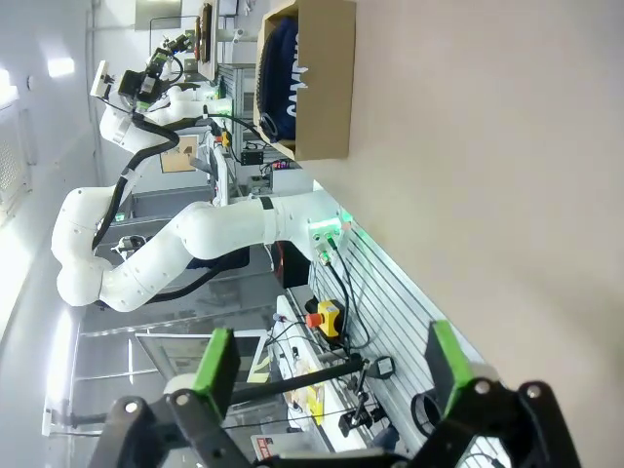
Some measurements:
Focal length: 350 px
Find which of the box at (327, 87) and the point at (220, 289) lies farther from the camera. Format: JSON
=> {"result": "point at (220, 289)"}
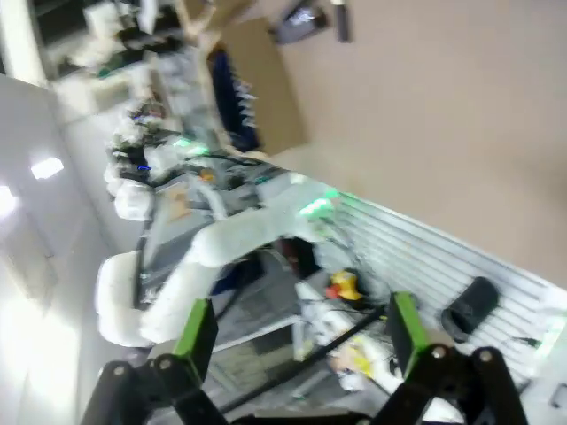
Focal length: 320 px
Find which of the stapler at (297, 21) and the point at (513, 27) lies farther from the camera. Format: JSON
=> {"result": "stapler at (297, 21)"}
